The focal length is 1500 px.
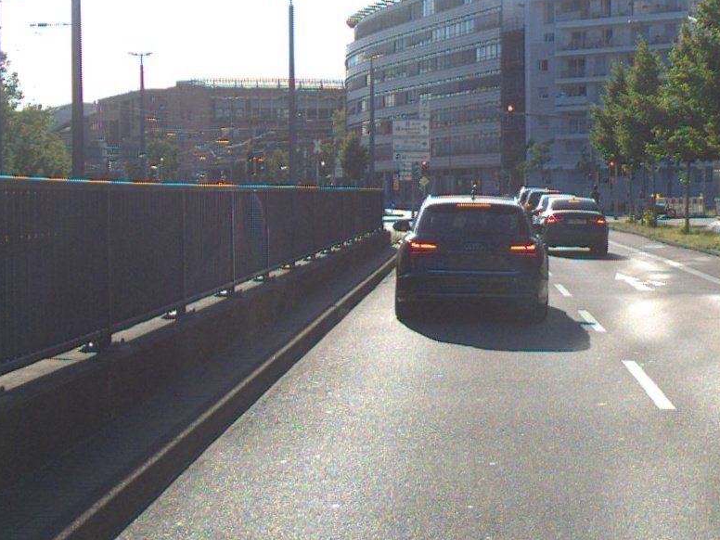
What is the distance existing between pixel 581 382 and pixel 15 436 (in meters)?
5.22

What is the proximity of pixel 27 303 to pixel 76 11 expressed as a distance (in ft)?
113

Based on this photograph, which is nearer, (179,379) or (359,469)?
(359,469)

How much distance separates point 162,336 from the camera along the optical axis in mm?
10347

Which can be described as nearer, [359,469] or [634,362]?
[359,469]

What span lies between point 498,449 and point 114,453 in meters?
2.18

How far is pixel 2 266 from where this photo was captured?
7.48m

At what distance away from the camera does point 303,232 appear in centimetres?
2037

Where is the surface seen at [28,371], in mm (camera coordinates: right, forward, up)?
(-1622, 7595, -473)

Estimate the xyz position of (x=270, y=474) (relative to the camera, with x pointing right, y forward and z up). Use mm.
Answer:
(-448, 7715, -985)

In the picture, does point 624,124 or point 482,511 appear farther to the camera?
point 624,124

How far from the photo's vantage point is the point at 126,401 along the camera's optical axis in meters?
9.21

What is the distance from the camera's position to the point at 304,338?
547 inches

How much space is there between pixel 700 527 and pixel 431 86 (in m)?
72.8

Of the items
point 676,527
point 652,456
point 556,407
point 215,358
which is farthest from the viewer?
point 215,358

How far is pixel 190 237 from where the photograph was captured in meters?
12.3

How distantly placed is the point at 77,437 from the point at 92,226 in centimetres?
168

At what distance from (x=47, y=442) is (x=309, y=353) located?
18.0 feet

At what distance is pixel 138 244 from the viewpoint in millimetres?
10470

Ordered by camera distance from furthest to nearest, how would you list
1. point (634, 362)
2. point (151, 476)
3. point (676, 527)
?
point (634, 362)
point (151, 476)
point (676, 527)

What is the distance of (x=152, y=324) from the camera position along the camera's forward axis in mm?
10110

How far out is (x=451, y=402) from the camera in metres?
10.2

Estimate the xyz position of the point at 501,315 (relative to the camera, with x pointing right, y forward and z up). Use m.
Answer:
(1.57, 16.66, -0.49)
